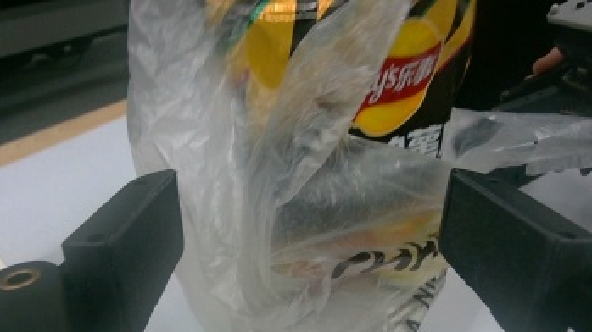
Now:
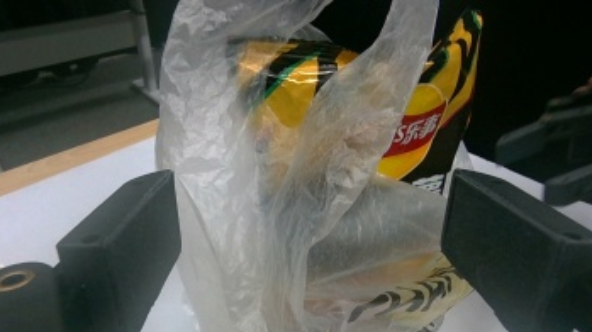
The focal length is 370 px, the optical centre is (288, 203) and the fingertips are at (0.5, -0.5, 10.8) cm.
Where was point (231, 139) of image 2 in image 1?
[207, 99]
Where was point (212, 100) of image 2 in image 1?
[188, 54]
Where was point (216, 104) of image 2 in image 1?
[191, 59]
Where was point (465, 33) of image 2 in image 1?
out of view
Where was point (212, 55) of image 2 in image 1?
[187, 2]
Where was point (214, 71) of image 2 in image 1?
[189, 21]
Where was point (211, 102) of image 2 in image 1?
[186, 56]
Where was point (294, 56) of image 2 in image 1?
out of view
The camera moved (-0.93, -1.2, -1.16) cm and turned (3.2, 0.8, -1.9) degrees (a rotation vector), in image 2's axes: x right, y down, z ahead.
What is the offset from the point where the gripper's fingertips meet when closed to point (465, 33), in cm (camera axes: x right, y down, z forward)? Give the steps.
Match in image 1: out of view, so can't triangulate
Estimated depth ≈ 18.4 cm
Right of the camera ≈ 8.9 cm
Down from the camera ≈ -8.6 cm
From the fingertips = (right, down, depth) - fingertips = (8.9, -8.6, 18.4) - (0.5, -0.5, 10.8) = (8.4, -8.1, 7.6) cm
Between the fingers? no
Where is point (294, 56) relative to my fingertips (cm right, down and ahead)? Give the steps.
Match in image 1: out of view, so can't triangulate
Estimated depth ≈ 15.0 cm
Right of the camera = (x - centre x) × depth / focal length = (294 - 288) × 15.0 / 370 = 0.2 cm
Down from the camera = (y - centre y) × depth / focal length = (56 - 203) × 15.0 / 370 = -6.0 cm
From the fingertips = (right, down, depth) - fingertips = (0.2, -6.0, 15.0) - (0.5, -0.5, 10.8) = (-0.3, -5.5, 4.2) cm
Between the fingers? no
